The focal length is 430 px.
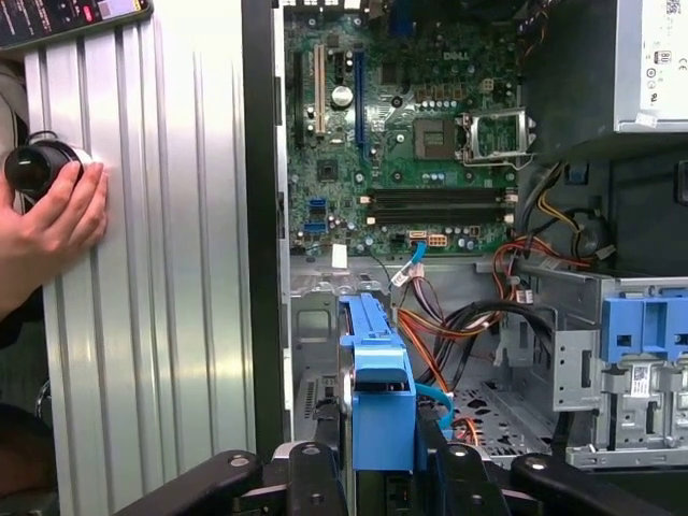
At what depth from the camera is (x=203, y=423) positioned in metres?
0.479

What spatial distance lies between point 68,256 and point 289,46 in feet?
1.033

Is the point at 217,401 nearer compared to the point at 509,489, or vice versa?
the point at 509,489

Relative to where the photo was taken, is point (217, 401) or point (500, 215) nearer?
point (500, 215)

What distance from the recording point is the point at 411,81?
439 millimetres

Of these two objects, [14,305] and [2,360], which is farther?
[2,360]

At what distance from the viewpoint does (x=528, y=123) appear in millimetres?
420

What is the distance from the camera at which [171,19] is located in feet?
1.454

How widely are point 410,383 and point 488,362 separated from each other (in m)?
0.370

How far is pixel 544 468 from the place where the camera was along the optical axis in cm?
10.4

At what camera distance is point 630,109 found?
304 mm

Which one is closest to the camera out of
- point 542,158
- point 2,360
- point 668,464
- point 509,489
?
point 509,489

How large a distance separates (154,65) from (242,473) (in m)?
0.468

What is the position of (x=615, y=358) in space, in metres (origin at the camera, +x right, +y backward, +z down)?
(0.197, -0.305, 0.069)

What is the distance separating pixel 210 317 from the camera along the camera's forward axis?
470 millimetres

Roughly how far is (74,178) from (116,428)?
0.276 meters

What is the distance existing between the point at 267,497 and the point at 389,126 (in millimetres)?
400

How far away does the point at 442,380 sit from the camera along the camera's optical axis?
40.6cm

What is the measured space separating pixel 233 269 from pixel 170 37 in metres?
0.254

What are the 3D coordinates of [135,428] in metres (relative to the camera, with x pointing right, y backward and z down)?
(-0.235, -0.476, 0.187)

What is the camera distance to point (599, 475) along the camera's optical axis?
31.3cm

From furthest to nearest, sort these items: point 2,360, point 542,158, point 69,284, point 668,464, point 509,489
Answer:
point 2,360, point 69,284, point 542,158, point 668,464, point 509,489

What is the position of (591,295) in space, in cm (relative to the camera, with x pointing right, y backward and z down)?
(19.0, -32.2, 2.4)
